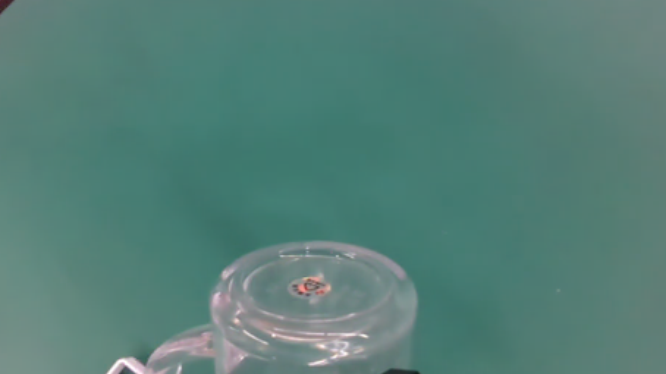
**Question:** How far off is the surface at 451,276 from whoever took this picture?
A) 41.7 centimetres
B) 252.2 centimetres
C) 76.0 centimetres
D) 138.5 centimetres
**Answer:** A

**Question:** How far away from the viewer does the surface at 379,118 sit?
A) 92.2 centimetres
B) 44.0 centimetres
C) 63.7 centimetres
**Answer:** B

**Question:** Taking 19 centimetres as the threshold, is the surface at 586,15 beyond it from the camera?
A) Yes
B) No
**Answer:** A

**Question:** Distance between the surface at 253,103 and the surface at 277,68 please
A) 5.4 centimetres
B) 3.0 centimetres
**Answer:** B

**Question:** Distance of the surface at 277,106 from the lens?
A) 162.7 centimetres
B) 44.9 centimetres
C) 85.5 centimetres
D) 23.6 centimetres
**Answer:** B

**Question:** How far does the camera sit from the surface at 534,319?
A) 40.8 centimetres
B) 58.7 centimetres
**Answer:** A

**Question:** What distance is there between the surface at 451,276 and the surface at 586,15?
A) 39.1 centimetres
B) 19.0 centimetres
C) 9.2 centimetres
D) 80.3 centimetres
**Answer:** B

